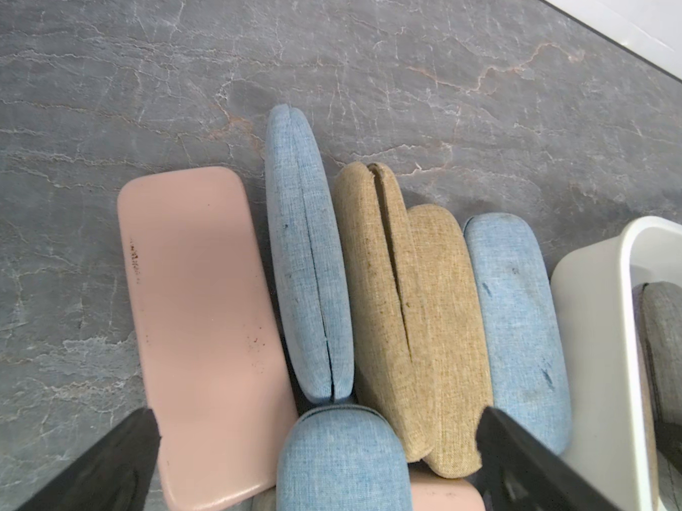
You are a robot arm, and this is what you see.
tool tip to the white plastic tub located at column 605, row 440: 226 millimetres
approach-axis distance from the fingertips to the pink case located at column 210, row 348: 67 millimetres
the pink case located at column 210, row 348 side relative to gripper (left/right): left
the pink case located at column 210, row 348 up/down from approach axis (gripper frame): down: 41 millimetres
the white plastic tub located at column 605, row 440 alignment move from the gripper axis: right: 180 millimetres, down: 118 millimetres
